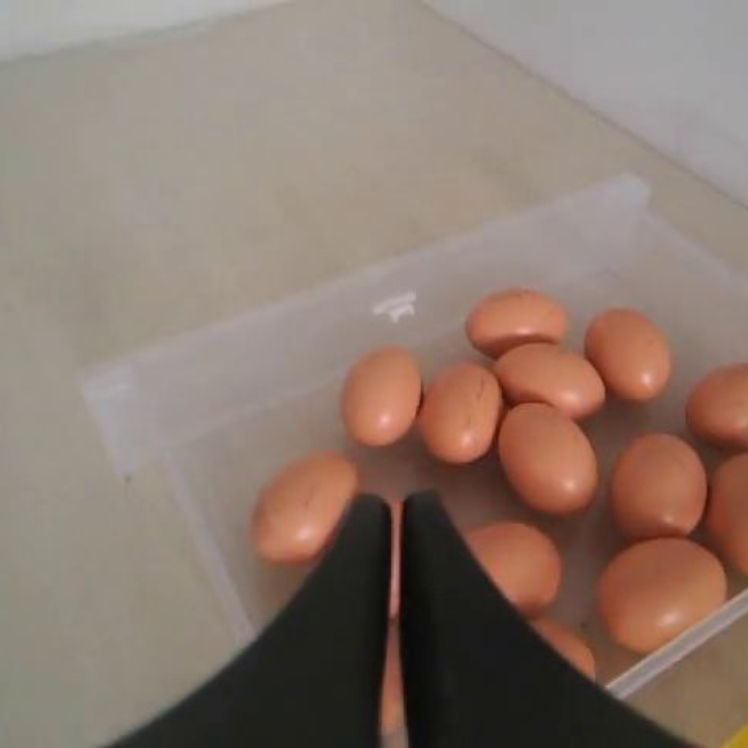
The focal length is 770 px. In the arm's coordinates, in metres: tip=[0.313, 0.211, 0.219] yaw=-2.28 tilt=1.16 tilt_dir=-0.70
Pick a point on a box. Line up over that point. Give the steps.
Box: at (232, 398)
Where the gripper would land: below the image
Offset right in the image ≈ -0.091 m
Offset up in the image ≈ 0.217 m
Image right, in the arm's axes = (cos(yaw), sin(yaw)) = (cos(-2.28), sin(-2.28)) = (-0.651, -0.759)
Image up, in the arm's axes = (-sin(yaw), cos(yaw)) = (0.759, -0.651)
Move = offset right × image right + offset up × image up = -0.091 × (-0.651, -0.759) + 0.217 × (0.759, -0.651) = (0.224, -0.072) m
New position = tip + move = (0.313, 0.211) + (0.224, -0.072) = (0.537, 0.139) m
Length of the move = √(0.224² + (-0.072)²) = 0.235 m
Lined up before the move (within 0.02 m)? 0.235 ≥ 0.02, so no
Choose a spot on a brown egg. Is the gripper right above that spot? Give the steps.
Brown egg: at (663, 585)
Where the gripper would land: below the image
Offset right in the image ≈ 0.107 m
Offset up in the image ≈ 0.092 m
Image right, in the arm's axes = (cos(yaw), sin(yaw)) = (cos(-2.28), sin(-2.28)) = (-0.651, -0.759)
Image up, in the arm's axes = (-sin(yaw), cos(yaw)) = (0.759, -0.651)
Move = offset right × image right + offset up × image up = 0.107 × (-0.651, -0.759) + 0.092 × (0.759, -0.651) = (0.000, -0.141) m
New position = tip + move = (0.313, 0.211) + (0.000, -0.141) = (0.313, 0.070) m
Length of the move = √(0.000² + (-0.141)²) = 0.141 m
Lined up (within 0.02 m)? 0.141 ≥ 0.02, so no
